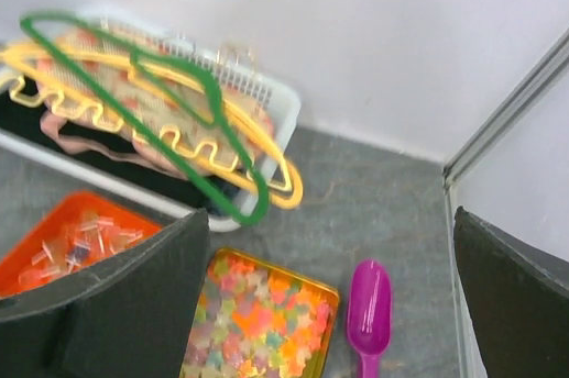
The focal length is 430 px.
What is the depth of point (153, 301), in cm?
10.4
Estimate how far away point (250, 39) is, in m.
0.643
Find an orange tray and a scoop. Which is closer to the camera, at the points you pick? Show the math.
Orange tray: pixel (3, 278), depth ~ 45.7 cm
Scoop: pixel (368, 325), depth ~ 53.8 cm
Depths: 45.7 < 53.8
Closer to the camera: orange tray
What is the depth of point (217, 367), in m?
0.490
